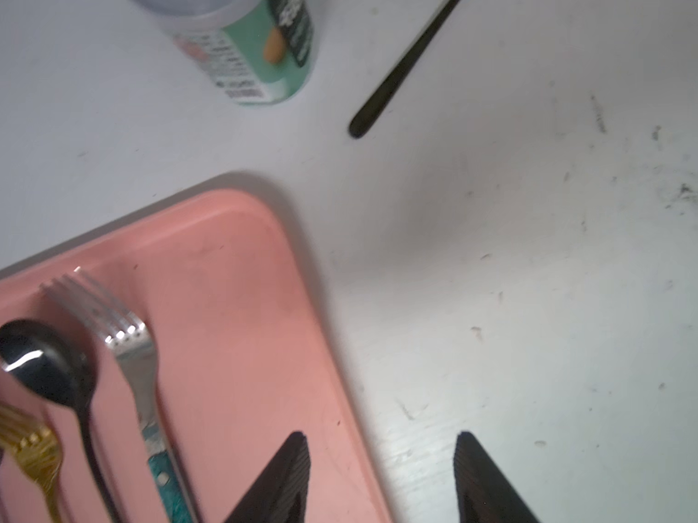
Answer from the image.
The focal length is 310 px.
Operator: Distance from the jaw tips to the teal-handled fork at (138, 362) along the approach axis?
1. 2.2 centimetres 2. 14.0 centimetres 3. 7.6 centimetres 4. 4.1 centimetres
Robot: 3
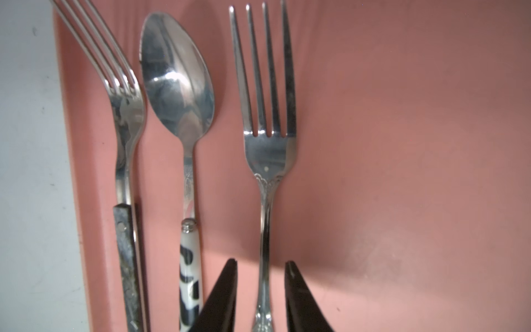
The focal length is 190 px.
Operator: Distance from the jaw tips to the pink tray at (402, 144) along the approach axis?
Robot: 1.4 centimetres.
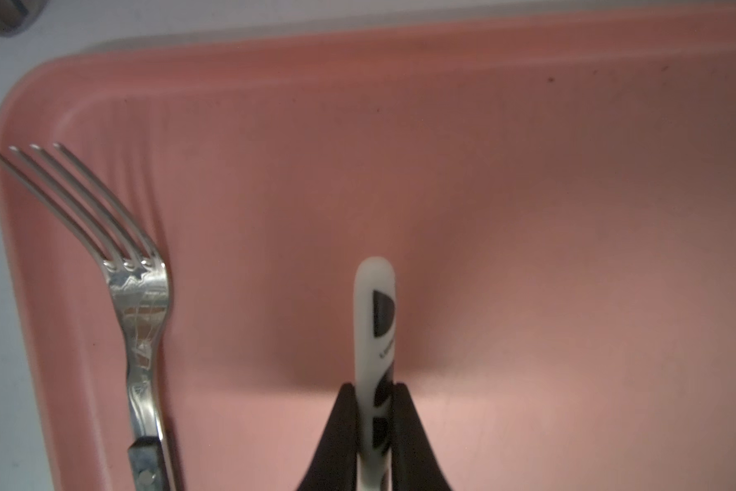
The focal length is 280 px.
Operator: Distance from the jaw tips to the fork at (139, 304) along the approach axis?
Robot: 2.2 centimetres.
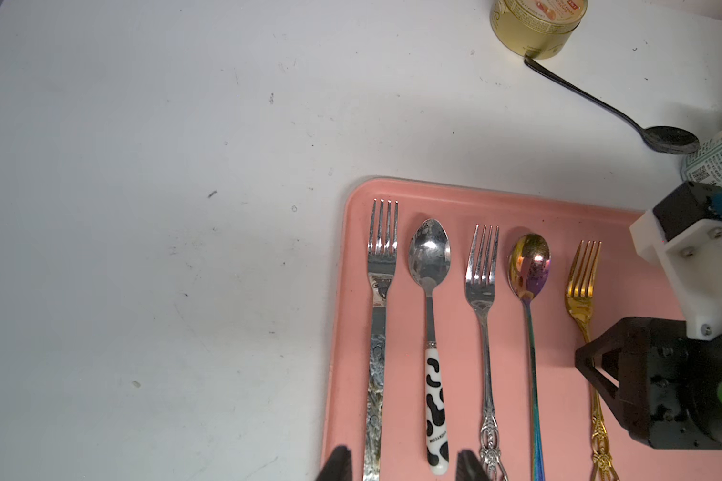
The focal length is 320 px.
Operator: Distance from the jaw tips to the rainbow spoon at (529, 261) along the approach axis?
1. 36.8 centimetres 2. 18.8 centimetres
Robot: 2
